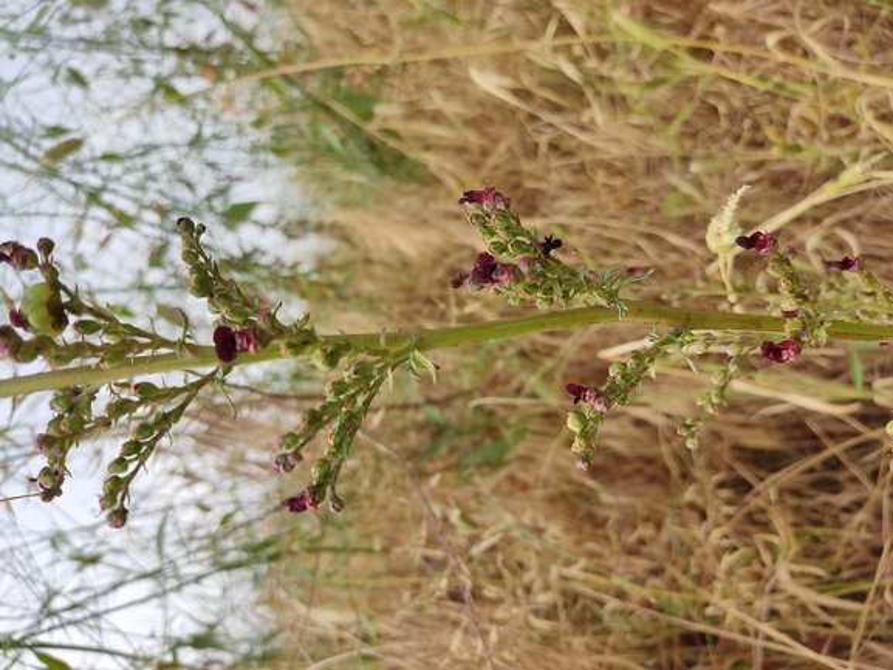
- Tell me the distance from the camera to the point at 570,279. (Unit: inches) Reply in plain English.
- Approximately 7.7 inches.
- From the camera, how far is the green seed pod seen at 44,310 in inches? Reply in plain English.
- It's roughly 7.0 inches from the lens.
- Distance of the point at 68,413 from the lens in inches? Reply in plain English.
- Close to 7.3 inches.
